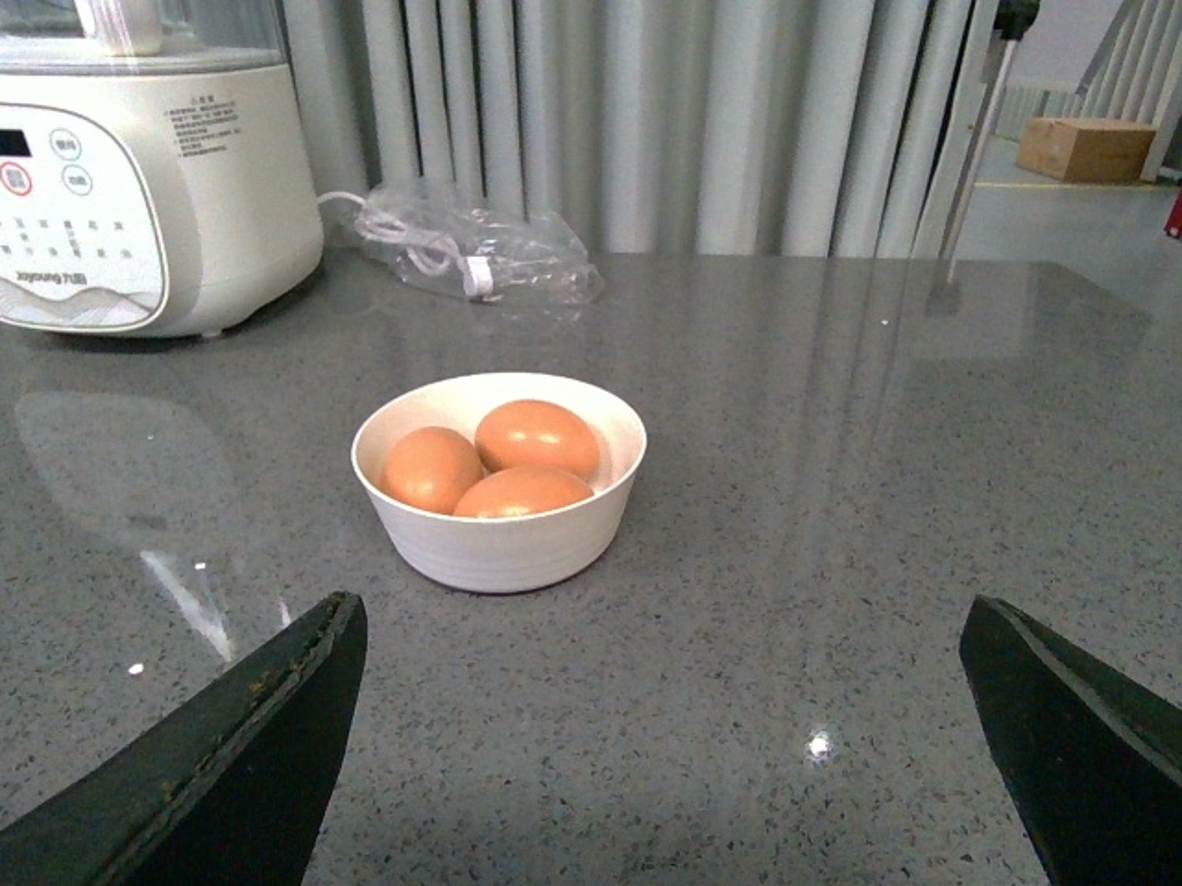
Estimate where the smooth orange-brown egg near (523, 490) is relative to the camera in 3D, returning x, y, z in millimeters with axes x right, y down, z forward.
(-26, 14, 274)

